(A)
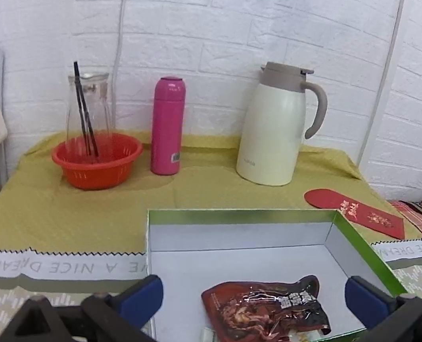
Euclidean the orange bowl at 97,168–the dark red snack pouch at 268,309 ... 35.8 cm
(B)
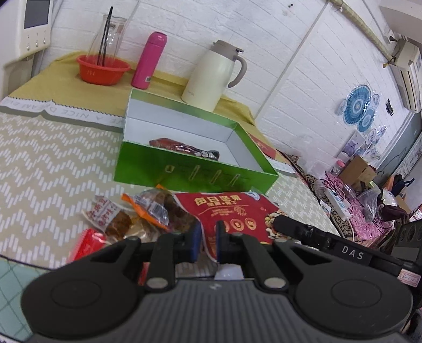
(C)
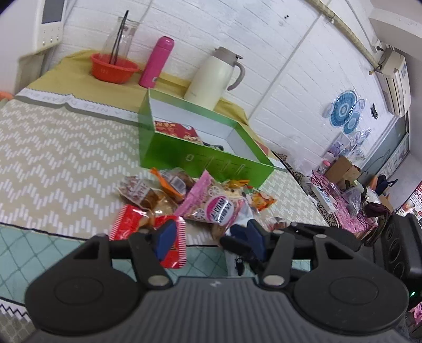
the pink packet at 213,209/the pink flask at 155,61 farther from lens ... the pink flask
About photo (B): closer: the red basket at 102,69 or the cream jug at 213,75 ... the red basket
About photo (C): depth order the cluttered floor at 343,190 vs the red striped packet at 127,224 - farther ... the cluttered floor
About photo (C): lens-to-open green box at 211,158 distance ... 34.0 cm
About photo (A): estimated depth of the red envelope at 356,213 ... 55.3 cm
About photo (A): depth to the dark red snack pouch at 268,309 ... 29.2 cm
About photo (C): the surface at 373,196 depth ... 154.7 cm
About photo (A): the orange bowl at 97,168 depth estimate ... 48.4 cm
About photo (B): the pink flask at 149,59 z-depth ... 54.7 cm
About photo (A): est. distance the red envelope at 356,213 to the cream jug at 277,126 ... 24.5 cm
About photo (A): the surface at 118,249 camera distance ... 39.1 cm
